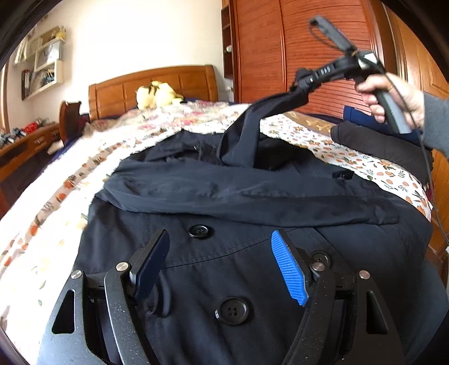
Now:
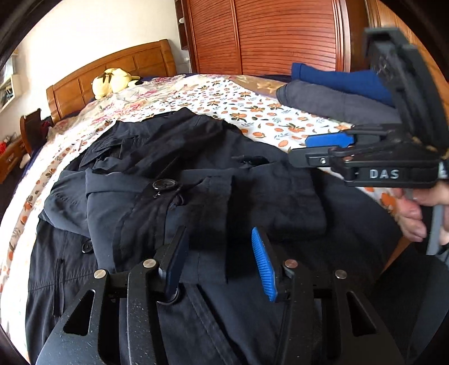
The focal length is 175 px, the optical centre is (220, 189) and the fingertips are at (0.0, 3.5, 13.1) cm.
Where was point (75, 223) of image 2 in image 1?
[161, 209]
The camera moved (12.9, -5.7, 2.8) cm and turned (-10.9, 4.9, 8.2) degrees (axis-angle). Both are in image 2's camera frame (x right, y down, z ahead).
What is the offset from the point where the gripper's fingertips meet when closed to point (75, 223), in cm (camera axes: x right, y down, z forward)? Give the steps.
Same point in image 1: (161, 209)
Lens distortion: too large to triangulate
Estimated depth ~ 19.0 cm
Right of the camera ~ -21.7 cm
Down from the camera ~ 5.2 cm
From the fingertips = (right, down, depth) - fingertips = (-21.7, 5.2, 19.0) - (0.0, 3.5, 13.1) = (-21.7, 1.7, 5.9) cm
Between the fingers? no
